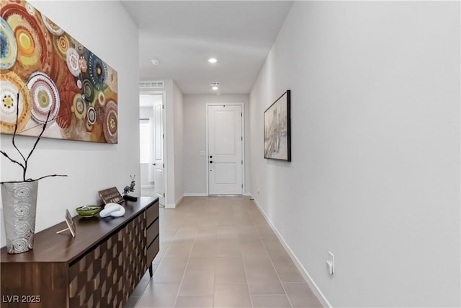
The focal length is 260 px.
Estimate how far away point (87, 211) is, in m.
1.771
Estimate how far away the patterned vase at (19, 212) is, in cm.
114.6
